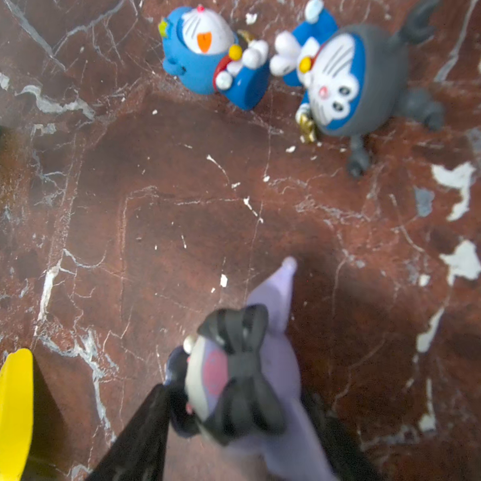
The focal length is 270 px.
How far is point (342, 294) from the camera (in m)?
0.096
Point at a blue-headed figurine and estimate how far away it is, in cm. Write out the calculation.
Pixel: (207, 57)
Opposite edges: (159, 24), (266, 89)
Apparent size = √((266 − 159)² + (89 − 24)²) = 125 px
True size ≈ 4.9 cm
Distance = focal length × true size ÷ apparent size = 270 × 4.9 ÷ 125 = 10.6 cm
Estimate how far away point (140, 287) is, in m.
0.145
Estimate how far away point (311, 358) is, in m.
0.099
